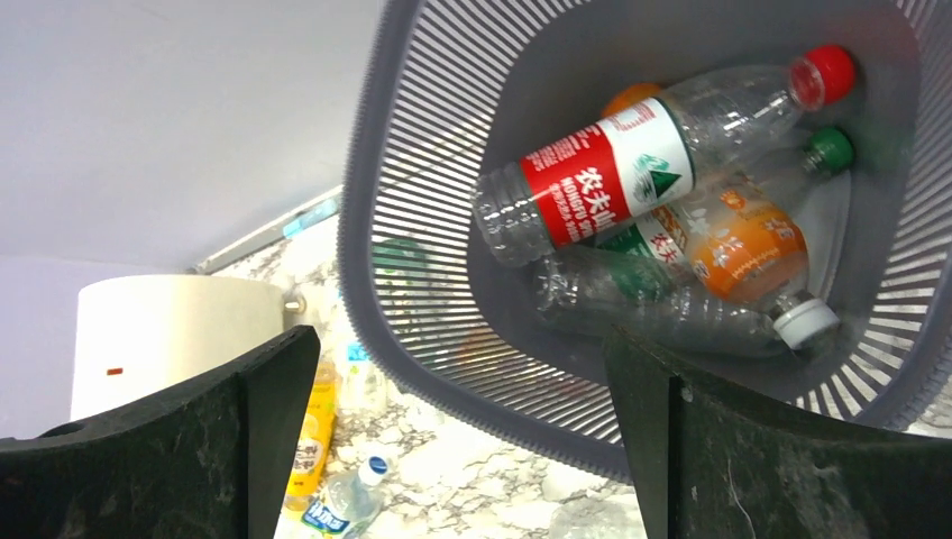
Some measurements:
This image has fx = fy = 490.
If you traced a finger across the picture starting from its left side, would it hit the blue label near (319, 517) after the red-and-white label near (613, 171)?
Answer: no
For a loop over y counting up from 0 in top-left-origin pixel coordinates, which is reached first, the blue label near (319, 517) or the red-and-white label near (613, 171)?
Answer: the red-and-white label
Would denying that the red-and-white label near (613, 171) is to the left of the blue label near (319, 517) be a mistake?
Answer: no
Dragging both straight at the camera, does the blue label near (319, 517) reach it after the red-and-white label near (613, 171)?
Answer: yes
